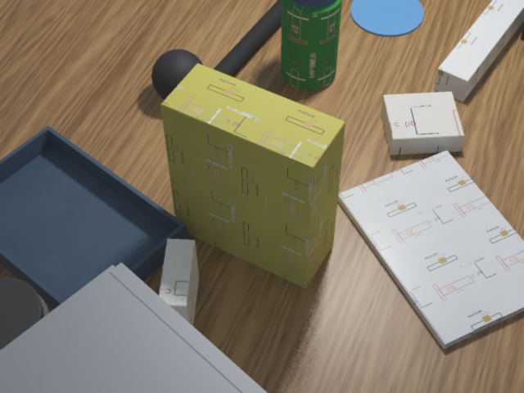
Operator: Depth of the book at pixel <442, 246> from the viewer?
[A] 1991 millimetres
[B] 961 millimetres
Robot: [B] 961 millimetres
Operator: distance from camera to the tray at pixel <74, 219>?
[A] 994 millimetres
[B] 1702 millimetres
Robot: [A] 994 millimetres
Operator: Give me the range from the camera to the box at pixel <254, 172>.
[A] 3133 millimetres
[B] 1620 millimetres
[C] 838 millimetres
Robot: [C] 838 millimetres
